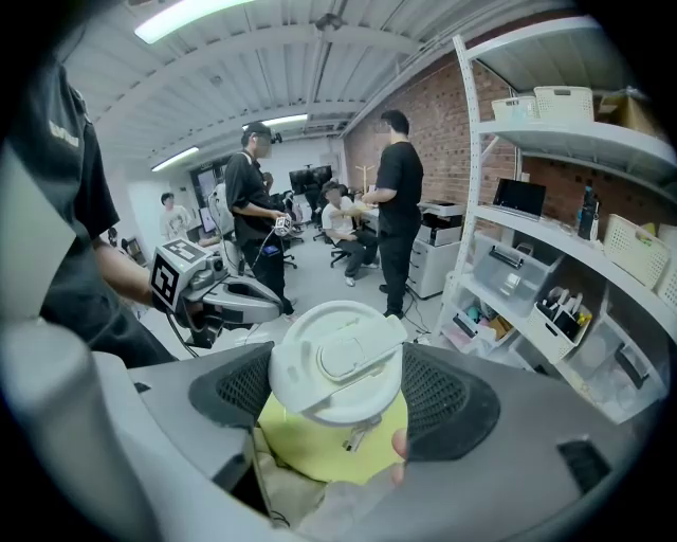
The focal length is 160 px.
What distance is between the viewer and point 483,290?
0.720m

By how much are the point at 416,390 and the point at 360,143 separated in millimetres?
4305

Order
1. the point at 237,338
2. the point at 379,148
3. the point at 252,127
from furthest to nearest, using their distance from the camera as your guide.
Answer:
the point at 379,148, the point at 237,338, the point at 252,127

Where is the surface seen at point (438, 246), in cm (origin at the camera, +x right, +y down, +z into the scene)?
(88.0, -18.5, 127.5)

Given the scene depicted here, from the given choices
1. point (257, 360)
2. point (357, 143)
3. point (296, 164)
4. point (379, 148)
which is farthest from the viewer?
point (296, 164)

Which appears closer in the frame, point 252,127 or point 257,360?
point 257,360

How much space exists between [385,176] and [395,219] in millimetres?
294

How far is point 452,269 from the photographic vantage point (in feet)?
4.742

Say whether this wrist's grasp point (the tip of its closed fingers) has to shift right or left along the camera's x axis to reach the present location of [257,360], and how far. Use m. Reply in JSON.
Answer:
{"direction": "left", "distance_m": 0.034}

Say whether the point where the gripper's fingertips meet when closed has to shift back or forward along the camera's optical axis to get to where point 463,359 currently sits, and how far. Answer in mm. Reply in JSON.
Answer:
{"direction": "back", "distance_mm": 52}

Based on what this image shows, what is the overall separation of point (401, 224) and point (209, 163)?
6.075 m

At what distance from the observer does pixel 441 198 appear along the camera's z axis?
157.3 centimetres

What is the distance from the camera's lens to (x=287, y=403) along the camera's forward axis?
2.65 inches

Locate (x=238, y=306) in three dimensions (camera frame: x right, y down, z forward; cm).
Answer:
(-12.2, 4.8, 17.3)

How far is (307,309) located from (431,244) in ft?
4.638

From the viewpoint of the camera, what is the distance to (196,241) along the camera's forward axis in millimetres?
1816

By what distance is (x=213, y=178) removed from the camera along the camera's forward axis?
13.063 ft

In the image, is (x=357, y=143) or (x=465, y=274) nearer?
(x=465, y=274)

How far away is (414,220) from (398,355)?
45.33 inches

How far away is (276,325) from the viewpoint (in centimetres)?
155.1

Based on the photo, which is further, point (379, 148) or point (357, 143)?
point (357, 143)

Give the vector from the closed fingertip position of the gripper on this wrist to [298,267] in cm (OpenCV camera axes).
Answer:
(-64.7, -5.0, 246.7)

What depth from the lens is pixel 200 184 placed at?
155.21 inches

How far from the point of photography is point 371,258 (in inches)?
84.94

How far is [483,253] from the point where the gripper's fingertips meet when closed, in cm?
97.3

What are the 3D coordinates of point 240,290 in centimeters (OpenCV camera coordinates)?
(-14.9, 3.6, 22.0)

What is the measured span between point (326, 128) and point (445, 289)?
4929 millimetres
